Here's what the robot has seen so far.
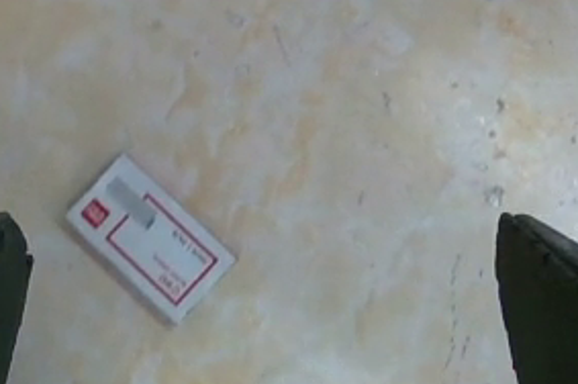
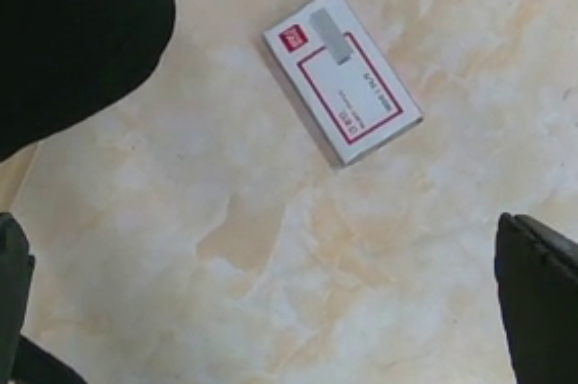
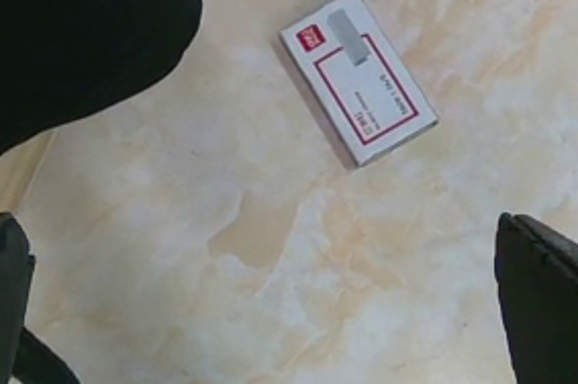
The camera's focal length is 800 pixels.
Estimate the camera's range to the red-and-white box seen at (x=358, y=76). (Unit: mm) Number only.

338

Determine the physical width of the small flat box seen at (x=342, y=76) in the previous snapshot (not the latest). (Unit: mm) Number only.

39

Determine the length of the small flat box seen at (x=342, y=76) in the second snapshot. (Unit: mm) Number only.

69

